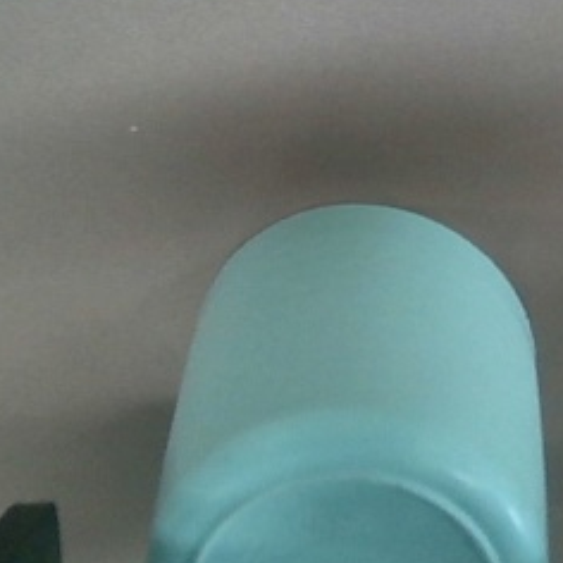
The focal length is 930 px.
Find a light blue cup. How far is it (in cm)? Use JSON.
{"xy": [351, 557], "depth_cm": 12.2}
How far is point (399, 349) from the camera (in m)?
0.14
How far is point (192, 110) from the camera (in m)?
0.19
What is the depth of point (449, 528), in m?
0.12
